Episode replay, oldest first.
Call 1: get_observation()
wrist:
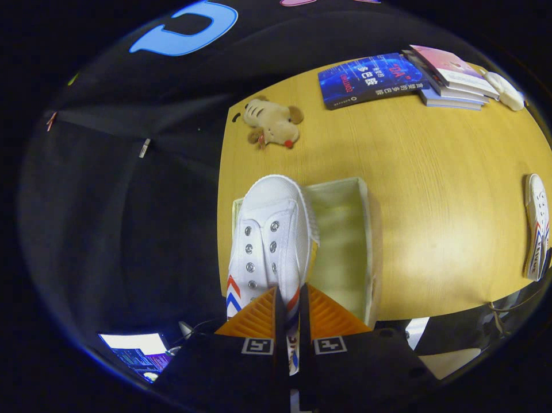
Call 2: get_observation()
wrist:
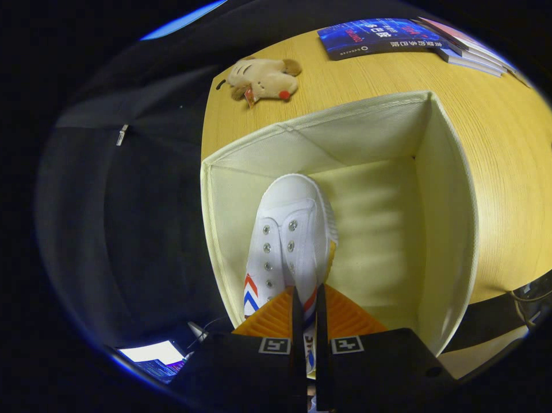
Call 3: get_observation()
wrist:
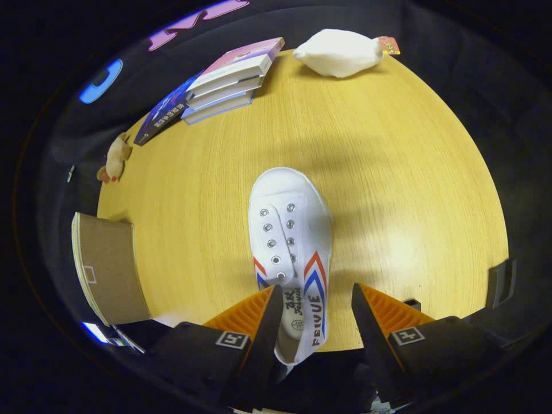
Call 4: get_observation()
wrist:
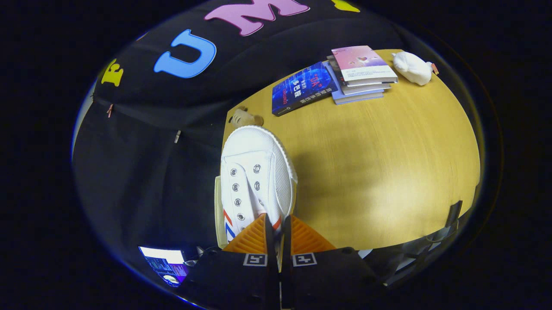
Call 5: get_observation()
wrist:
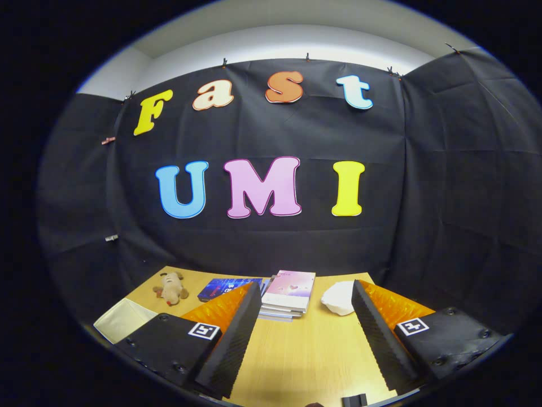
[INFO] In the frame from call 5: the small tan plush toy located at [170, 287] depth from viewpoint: 64 cm.
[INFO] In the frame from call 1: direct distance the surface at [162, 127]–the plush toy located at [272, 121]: 65 cm.
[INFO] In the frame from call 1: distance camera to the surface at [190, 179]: 87 cm.
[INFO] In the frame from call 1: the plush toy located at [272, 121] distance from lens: 42 cm.
